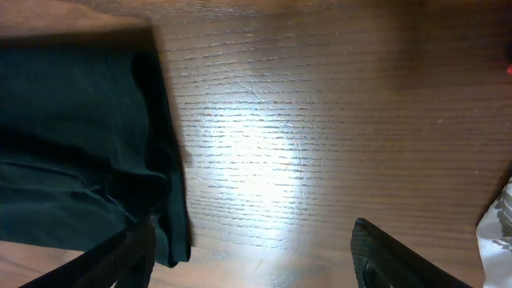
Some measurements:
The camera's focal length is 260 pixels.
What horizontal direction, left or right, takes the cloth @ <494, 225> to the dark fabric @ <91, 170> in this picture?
left
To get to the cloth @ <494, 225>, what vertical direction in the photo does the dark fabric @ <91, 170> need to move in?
down
